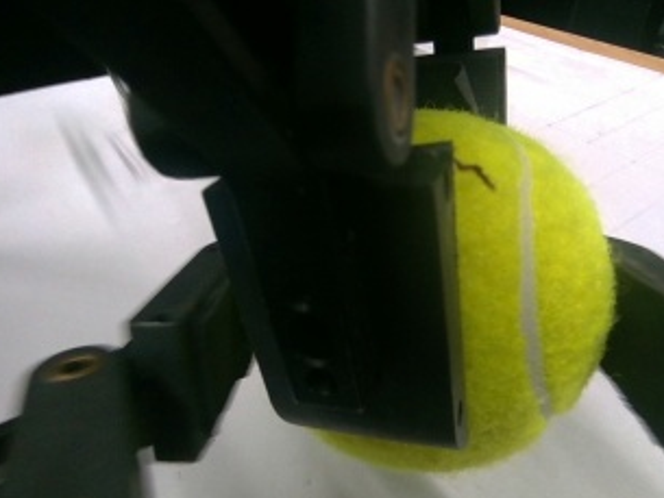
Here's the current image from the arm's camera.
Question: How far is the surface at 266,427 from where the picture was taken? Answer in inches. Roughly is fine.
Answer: The surface at 266,427 is at a depth of 6 in.

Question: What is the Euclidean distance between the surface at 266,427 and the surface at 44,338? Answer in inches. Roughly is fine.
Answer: The 3D distance between the surface at 266,427 and the surface at 44,338 comes to 4 in.

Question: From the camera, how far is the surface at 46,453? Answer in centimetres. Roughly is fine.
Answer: The z-distance from the camera to the surface at 46,453 is 5 cm.

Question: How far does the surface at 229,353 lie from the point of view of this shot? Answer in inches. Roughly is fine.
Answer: The distance from the camera to the surface at 229,353 is 3 in.

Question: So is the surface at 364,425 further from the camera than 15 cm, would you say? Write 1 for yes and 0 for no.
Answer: 0

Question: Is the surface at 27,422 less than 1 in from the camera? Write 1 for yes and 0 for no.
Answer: 0

